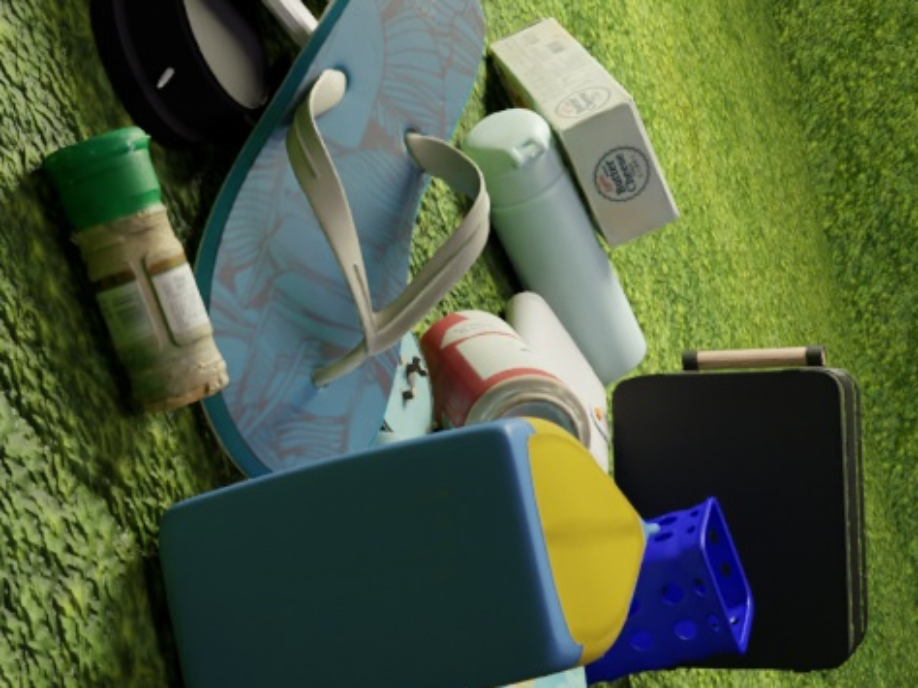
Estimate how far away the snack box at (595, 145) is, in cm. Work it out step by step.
Edge pixels: (530, 25), (657, 230)
Actual size across the line of sight ≈ 17.9 cm
Size in pixels = √((657 - 530)² + (230 - 25)²) = 241 px
Focal length ≈ 1780 px
Distance = focal length × actual size / size in pixels = 1780 × 17.9 / 241 = 132.2 cm
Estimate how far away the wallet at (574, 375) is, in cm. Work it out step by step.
Edge pixels: (512, 297), (612, 457)
Actual size across the line of sight ≈ 13.1 cm
Size in pixels = √((612 - 512)² + (457 - 297)²) = 189 px
Distance = focal length × actual size / size in pixels = 1780 × 13.1 / 189 = 123.4 cm
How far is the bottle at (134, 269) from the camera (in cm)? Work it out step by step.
Edge pixels: (89, 138), (183, 406)
Actual size across the line of sight ≈ 11.4 cm
Size in pixels = √((183 - 89)² + (406 - 138)²) = 284 px
Distance = focal length × actual size / size in pixels = 1780 × 11.4 / 284 = 71.5 cm
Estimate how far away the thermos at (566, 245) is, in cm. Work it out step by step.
Edge pixels: (492, 113), (613, 381)
Actual size across the line of sight ≈ 21.0 cm
Size in pixels = √((613 - 492)² + (381 - 113)²) = 294 px
Distance = focal length × actual size / size in pixels = 1780 × 21.0 / 294 = 127.1 cm
